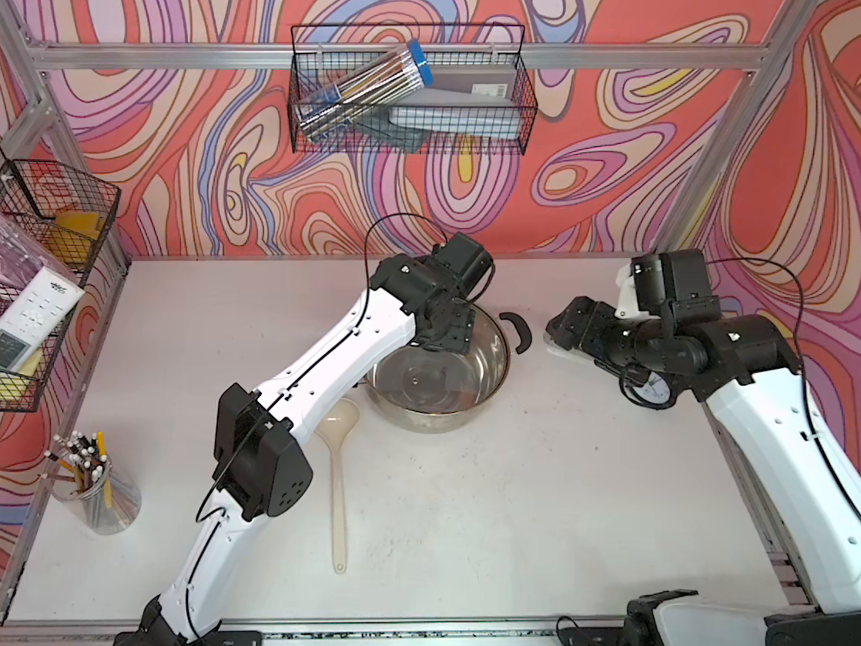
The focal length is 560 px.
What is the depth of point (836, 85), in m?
0.799
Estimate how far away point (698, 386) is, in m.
0.516
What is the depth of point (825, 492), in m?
0.425
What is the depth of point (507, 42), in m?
0.921
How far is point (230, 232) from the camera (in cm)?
121.8
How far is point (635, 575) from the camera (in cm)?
82.1
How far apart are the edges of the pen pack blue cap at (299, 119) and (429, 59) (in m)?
0.202
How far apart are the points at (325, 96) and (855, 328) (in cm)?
80.2
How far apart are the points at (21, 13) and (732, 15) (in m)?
1.104
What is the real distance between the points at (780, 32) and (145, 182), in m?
1.122
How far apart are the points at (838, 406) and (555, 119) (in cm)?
62.5
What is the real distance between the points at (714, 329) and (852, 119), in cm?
52.0
